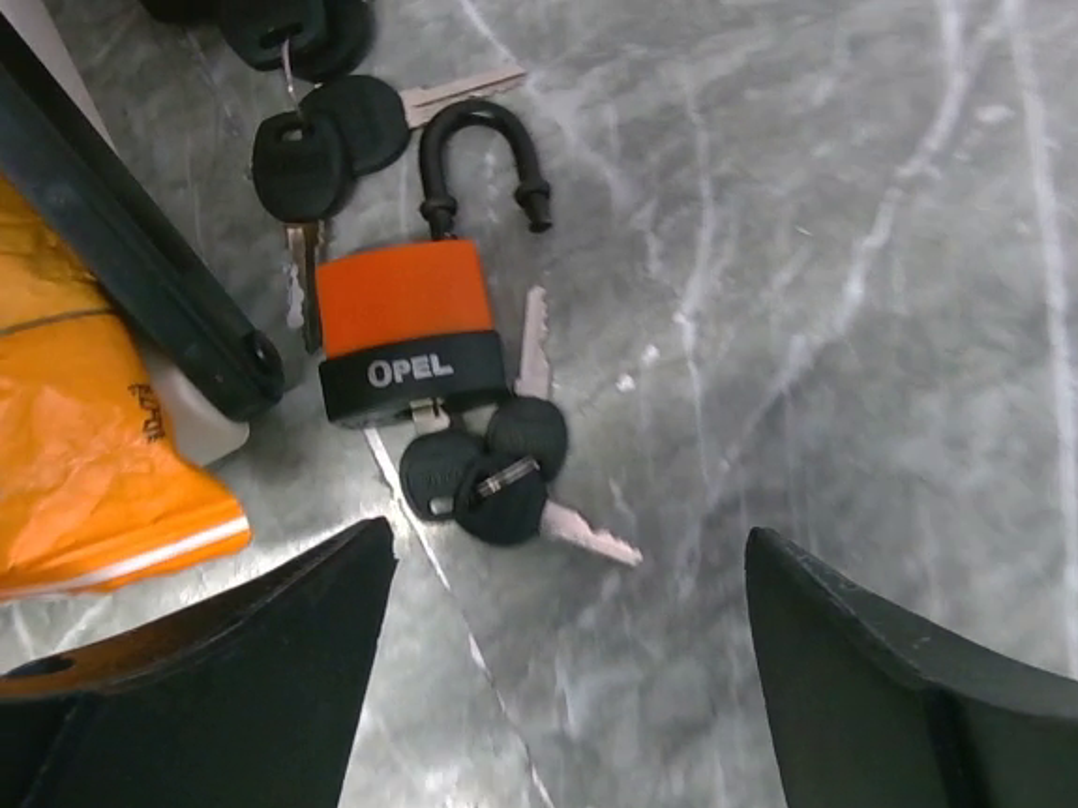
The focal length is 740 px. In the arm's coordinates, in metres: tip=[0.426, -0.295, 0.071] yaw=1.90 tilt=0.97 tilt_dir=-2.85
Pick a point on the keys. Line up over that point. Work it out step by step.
Keys: at (492, 478)
Going straight down, the gripper lands at: (568, 535)
Offset right in the picture ≈ -0.018 m
Offset up in the picture ≈ 0.015 m
Picture right, in the arm's axes = (cos(yaw), sin(yaw)) = (cos(1.90), sin(1.90)) = (-0.323, 0.946)
Picture up, in the arm's axes = (-sin(yaw), cos(yaw)) = (-0.946, -0.323)
Move = offset right × picture right + offset up × picture up = -0.018 × (-0.323, 0.946) + 0.015 × (-0.946, -0.323) = (-0.008, -0.022) m
Goal = tip + move = (0.426, -0.295) + (-0.008, -0.022) = (0.418, -0.317) m
Distance to move = √((-0.008)² + (-0.022)²) = 0.023 m
Already lined up (within 0.02 m)? 0.023 ≥ 0.02, so no
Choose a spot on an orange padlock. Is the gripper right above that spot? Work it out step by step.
Orange padlock: at (407, 336)
Going straight down, the gripper lands at: (568, 535)
Offset right in the picture ≈ -0.039 m
Offset up in the picture ≈ 0.049 m
Picture right, in the arm's axes = (cos(yaw), sin(yaw)) = (cos(1.90), sin(1.90)) = (-0.323, 0.946)
Picture up, in the arm's axes = (-sin(yaw), cos(yaw)) = (-0.946, -0.323)
Move = offset right × picture right + offset up × picture up = -0.039 × (-0.323, 0.946) + 0.049 × (-0.946, -0.323) = (-0.034, -0.053) m
Goal = tip + move = (0.426, -0.295) + (-0.034, -0.053) = (0.392, -0.348) m
Distance to move = √((-0.034)² + (-0.053)²) = 0.063 m
Lined up (within 0.02 m)? 0.063 ≥ 0.02, so no
